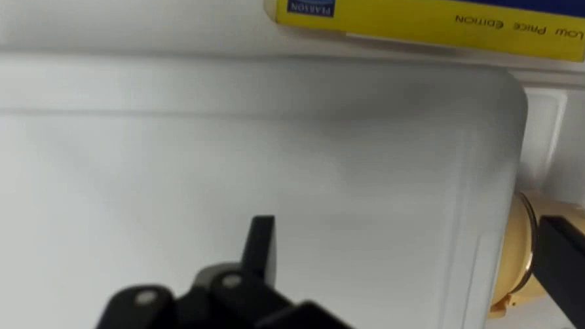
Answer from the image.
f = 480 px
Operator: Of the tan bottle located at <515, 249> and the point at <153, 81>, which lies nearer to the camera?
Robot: It's the point at <153, 81>.
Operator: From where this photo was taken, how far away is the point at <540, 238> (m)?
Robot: 0.152 m.
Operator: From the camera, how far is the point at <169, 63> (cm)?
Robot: The point at <169, 63> sits about 20.2 cm away.
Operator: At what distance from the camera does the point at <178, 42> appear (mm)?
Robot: Looks like 294 mm.
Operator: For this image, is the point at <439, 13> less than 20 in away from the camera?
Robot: Yes.
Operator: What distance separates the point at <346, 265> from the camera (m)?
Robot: It's roughly 0.231 m from the lens.
